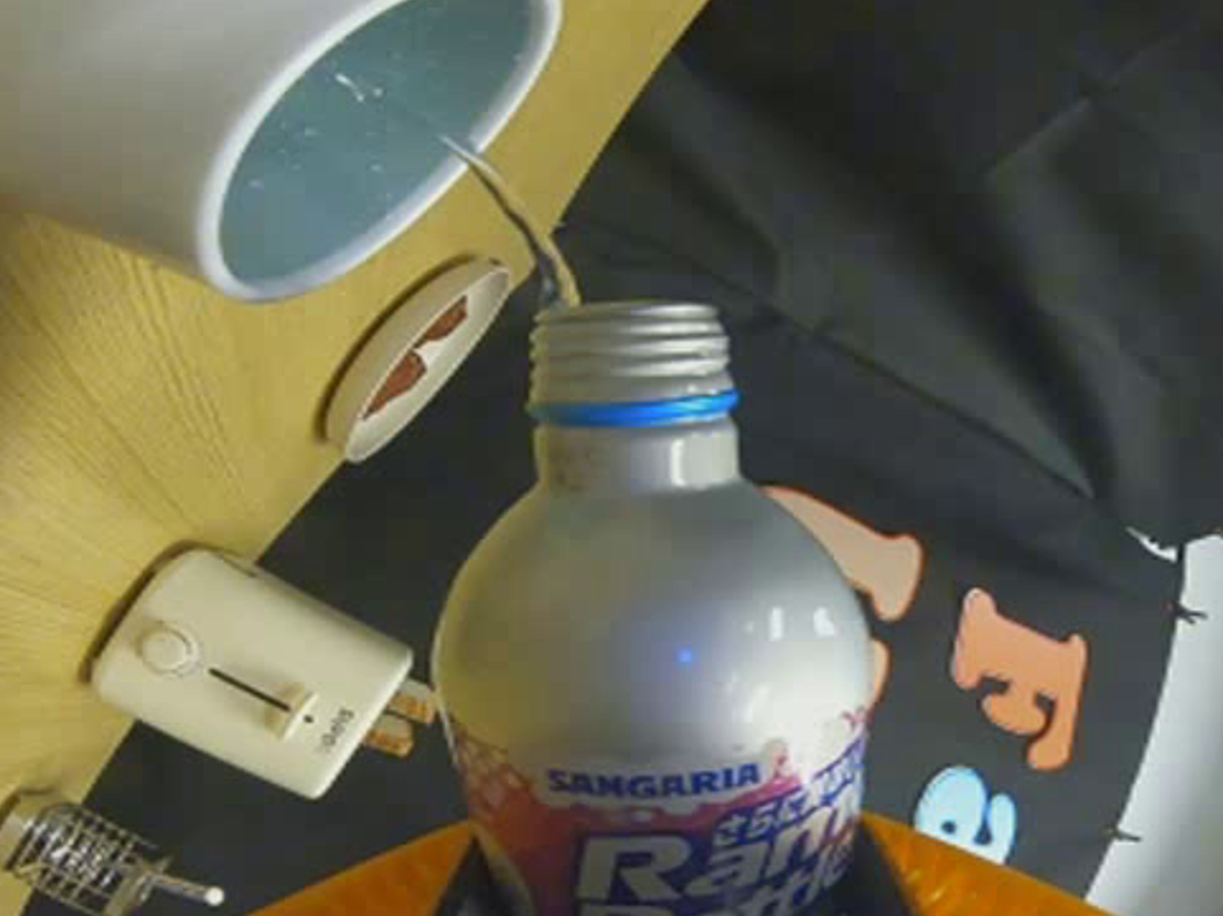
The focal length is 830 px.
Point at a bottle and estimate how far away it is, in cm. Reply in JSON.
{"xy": [647, 667], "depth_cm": 9.6}
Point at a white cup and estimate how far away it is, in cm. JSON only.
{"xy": [115, 62], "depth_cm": 6.8}
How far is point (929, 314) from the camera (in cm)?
89.3
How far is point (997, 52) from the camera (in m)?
0.588
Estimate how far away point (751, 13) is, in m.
0.633
